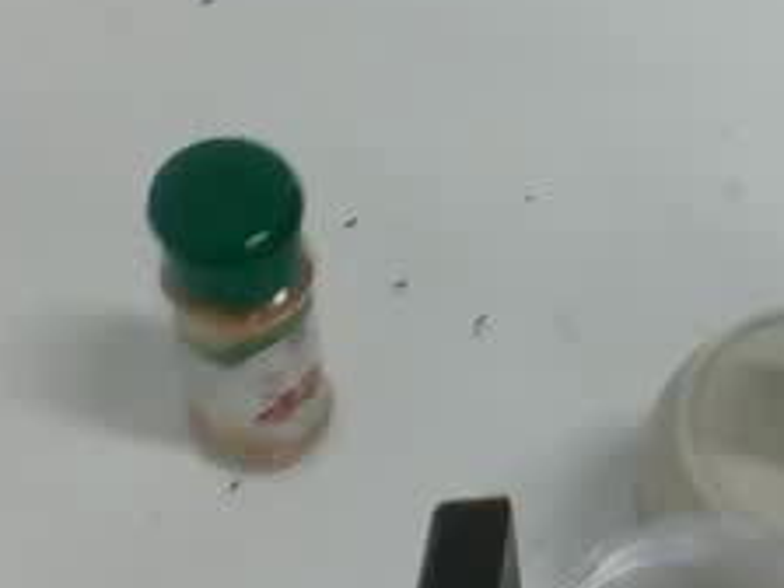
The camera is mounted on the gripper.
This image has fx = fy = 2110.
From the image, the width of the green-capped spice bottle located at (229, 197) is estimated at 3.1 centimeters.
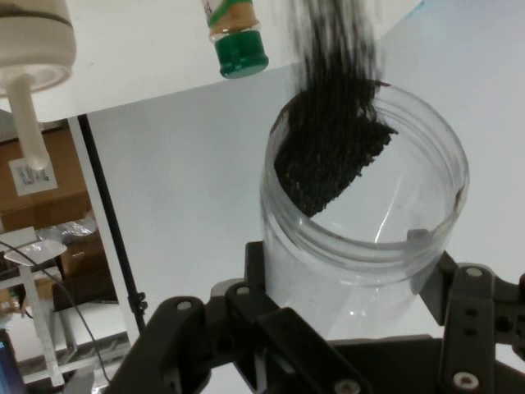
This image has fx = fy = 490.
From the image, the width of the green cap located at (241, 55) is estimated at 3.1 centimeters.
